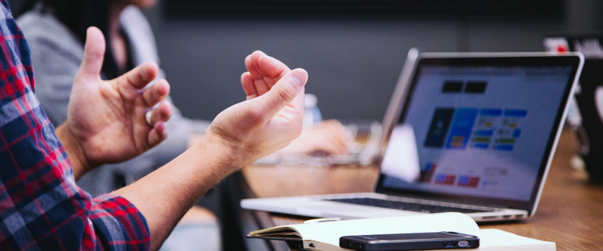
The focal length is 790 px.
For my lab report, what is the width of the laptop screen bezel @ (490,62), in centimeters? Around 30.5 centimeters across.
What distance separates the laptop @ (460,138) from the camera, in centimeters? Estimated at 109.4 centimeters.
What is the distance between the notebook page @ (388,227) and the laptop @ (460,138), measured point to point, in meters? Just about 0.297 meters.
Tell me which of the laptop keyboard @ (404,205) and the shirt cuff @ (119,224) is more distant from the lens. That's the laptop keyboard.
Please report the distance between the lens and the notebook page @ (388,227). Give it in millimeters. About 841 millimeters from the camera.
